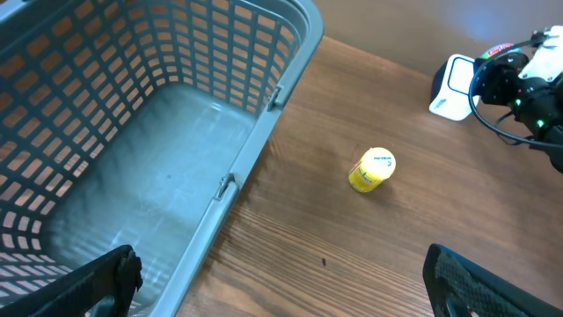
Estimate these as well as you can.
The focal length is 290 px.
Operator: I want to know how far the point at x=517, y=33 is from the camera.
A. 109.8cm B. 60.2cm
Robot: B
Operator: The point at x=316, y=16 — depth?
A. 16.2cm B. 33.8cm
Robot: B
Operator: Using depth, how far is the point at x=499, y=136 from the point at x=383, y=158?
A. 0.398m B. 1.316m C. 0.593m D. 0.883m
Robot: A
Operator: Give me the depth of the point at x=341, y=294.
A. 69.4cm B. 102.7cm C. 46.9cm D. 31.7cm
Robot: C
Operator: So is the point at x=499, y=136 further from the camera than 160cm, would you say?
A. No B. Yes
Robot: A
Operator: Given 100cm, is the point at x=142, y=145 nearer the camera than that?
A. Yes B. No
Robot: A
